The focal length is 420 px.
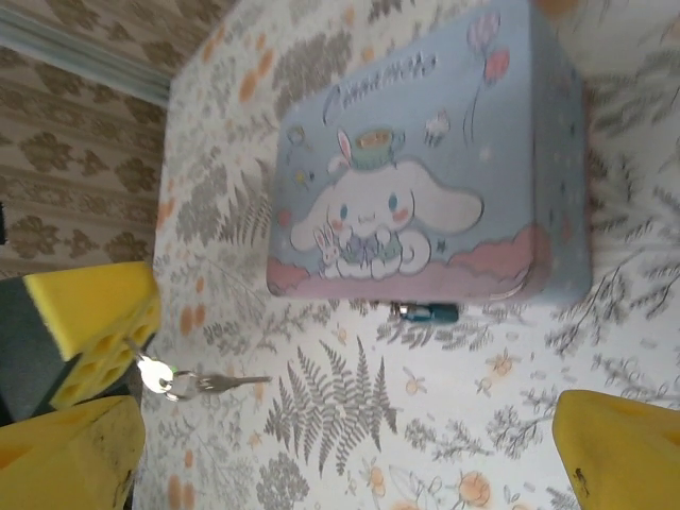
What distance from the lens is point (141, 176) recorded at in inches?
30.01

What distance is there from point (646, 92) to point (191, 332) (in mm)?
496

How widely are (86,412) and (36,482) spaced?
1.8 cm

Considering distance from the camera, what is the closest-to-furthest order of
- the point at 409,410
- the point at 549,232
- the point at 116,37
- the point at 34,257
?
1. the point at 549,232
2. the point at 409,410
3. the point at 34,257
4. the point at 116,37

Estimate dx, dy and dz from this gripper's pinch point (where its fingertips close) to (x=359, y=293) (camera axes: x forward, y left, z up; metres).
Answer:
(0.114, -0.007, 0.016)

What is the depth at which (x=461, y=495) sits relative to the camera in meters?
0.230

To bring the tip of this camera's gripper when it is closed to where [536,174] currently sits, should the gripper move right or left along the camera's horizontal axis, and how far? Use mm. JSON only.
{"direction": "right", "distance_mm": 70}

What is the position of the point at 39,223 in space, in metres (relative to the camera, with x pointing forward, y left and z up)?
(0.643, 0.476, 0.049)

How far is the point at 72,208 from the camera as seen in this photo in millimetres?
677

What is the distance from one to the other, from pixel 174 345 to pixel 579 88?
528 millimetres

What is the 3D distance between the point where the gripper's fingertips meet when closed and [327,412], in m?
0.242

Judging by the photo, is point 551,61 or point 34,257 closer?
point 551,61

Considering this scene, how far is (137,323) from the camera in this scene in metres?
0.170

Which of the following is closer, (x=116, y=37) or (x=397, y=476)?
(x=397, y=476)

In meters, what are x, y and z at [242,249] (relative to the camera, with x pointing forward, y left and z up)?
(0.453, 0.109, 0.006)

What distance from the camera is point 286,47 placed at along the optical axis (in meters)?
0.452

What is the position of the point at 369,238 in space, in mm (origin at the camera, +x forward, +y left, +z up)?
(209, -13, 8)

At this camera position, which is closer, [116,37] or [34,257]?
[34,257]

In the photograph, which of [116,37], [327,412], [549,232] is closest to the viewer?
[549,232]

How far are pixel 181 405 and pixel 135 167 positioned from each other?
1.521ft

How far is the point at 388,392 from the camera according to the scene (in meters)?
0.279

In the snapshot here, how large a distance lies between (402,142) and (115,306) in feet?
0.472

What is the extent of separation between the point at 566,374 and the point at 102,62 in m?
0.845

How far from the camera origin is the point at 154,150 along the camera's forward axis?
2.580 feet

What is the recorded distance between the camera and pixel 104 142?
2.389 ft

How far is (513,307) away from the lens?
225 millimetres

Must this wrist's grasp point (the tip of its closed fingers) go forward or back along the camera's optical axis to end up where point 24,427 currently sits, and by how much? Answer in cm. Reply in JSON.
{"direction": "back", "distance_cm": 1.7}
